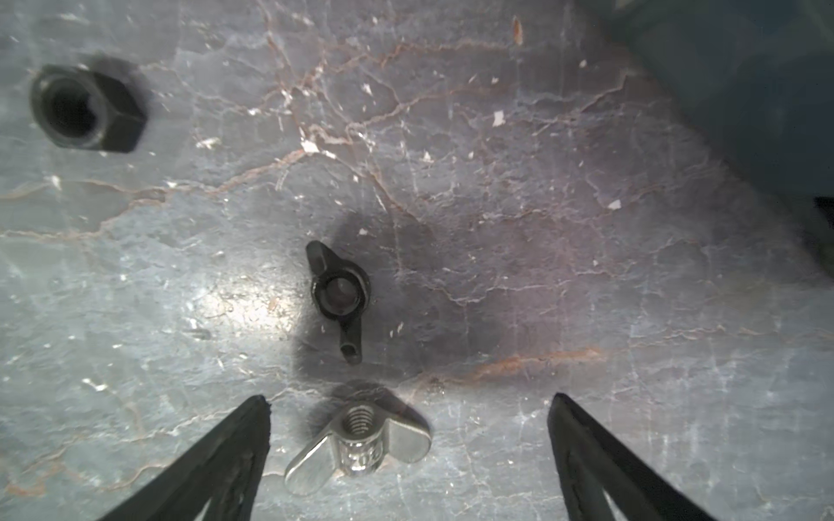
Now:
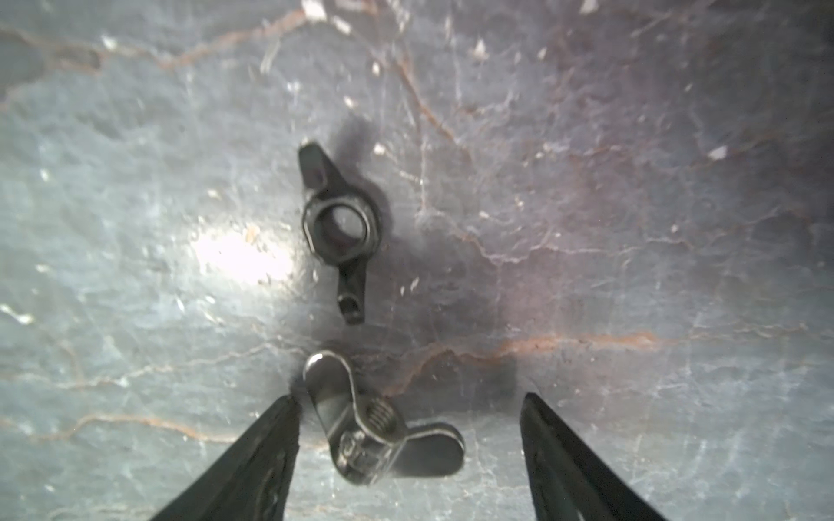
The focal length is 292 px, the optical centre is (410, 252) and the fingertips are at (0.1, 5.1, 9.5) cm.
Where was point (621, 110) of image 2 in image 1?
[535, 184]
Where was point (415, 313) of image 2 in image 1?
[403, 350]
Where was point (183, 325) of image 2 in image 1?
[223, 380]
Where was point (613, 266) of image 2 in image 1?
[554, 296]
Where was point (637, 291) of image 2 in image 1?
[577, 314]
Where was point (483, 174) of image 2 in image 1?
[441, 240]
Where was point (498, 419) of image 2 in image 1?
[483, 433]
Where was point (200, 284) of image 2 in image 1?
[235, 345]
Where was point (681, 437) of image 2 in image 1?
[644, 434]
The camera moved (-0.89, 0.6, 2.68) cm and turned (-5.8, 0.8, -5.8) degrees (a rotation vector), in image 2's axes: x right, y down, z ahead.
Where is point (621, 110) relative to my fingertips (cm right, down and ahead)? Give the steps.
Same point in image 1: (535, 184)
Lens distortion: small
Without the rotation = (535, 184) rotated by (5.8, -0.8, 5.8) degrees = (541, 166)
Parallax in x = 541 - 621 = -80 px
Pixels from centre = 541 - 410 = 131 px
Depth = (focal length · move right - pixels from centre · move ahead) / parallax = (292 · (-0.89) - 131 · 2.68) / (-80) = (-259.88 - 351.08) / (-80) = -610.96 / (-80) = 7.6 cm
Right of the camera ≈ 5.6 cm
Down from the camera ≈ -3.5 cm
From the fingertips = (right, down, depth) - fingertips = (5.6, -3.5, 7.6) - (0.1, 5.1, 9.5) = (5.5, -8.6, -1.9) cm
If I closed now, would that point be between the fingertips? no
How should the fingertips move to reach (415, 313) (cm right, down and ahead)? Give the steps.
Same point in image 1: (403, 350)
Lens distortion: small
Without the rotation = (403, 350) rotated by (5.8, -0.8, 5.8) degrees = (391, 317)
Parallax in x = 391 - 415 = -24 px
Pixels from centre = 391 - 410 = -19 px
Depth = (focal length · move right - pixels from centre · move ahead) / parallax = (292 · (-0.89) - (-19) · 2.68) / (-24) = (-259.88 - (-50.92)) / (-24) = -208.96 / (-24) = 8.7 cm
Right of the camera = (x - centre x) · depth / focal length = (415 - 410) · 8.7 / 292 = 0.1 cm
Down from the camera = (y - centre y) · depth / focal length = (313 - 252) · 8.7 / 292 = 1.8 cm
From the fingertips = (right, down, depth) - fingertips = (0.1, 1.8, 8.7) - (0.1, 5.1, 9.5) = (0.0, -3.3, -0.8) cm
If I closed now, would that point be between the fingertips? no
